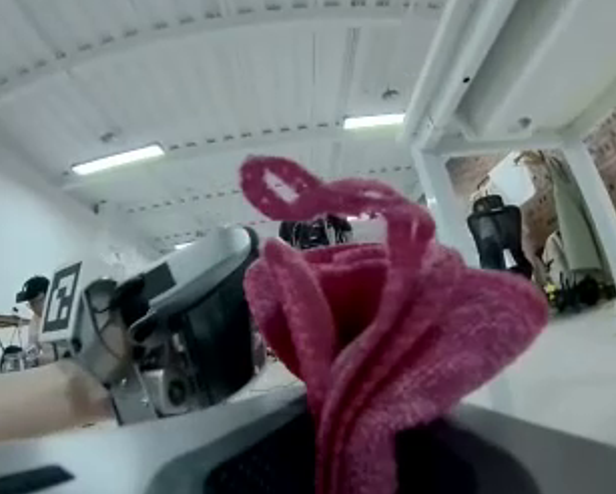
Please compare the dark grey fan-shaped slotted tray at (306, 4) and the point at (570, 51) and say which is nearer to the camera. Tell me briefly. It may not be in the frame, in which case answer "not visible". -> not visible
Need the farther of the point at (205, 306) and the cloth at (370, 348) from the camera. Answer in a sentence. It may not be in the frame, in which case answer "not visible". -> Of the point at (205, 306) and the cloth at (370, 348), the more remote from the camera is the point at (205, 306).
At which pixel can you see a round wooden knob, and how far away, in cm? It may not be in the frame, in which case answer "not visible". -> not visible
